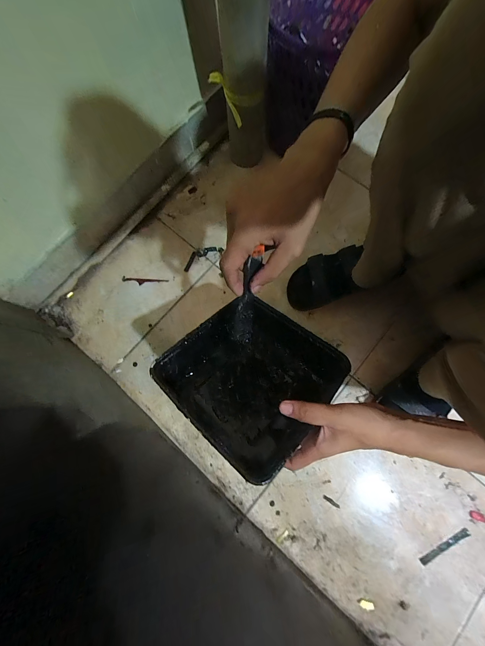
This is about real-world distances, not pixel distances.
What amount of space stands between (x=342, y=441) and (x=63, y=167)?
1.981 feet

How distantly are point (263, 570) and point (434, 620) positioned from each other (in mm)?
320

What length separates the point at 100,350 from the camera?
57.0cm

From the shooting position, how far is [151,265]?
0.607 meters

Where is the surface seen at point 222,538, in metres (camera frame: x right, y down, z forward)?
(-0.036, 0.392, 0.463)

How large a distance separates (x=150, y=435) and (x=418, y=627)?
59.1cm

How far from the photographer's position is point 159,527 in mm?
456

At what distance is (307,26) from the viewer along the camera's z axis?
1.842 ft

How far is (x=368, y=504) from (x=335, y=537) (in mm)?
88

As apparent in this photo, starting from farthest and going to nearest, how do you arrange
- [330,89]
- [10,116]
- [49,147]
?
[49,147], [10,116], [330,89]

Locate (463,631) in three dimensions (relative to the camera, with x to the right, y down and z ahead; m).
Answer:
(0.390, 0.545, 0.451)

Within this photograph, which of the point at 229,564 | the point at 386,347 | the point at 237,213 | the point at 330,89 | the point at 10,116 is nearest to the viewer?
the point at 237,213

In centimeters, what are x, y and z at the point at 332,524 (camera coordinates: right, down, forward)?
(17.2, 38.3, 48.6)

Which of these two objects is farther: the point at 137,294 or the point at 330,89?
the point at 137,294

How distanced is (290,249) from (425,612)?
685 mm

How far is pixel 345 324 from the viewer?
568mm

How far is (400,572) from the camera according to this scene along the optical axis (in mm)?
469

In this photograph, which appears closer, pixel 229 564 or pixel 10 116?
pixel 10 116

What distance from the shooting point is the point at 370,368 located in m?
0.549

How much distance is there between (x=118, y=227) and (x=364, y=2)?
695mm

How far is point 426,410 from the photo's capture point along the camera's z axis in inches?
18.63

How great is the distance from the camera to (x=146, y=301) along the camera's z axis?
1.936 feet

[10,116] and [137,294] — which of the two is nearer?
[10,116]
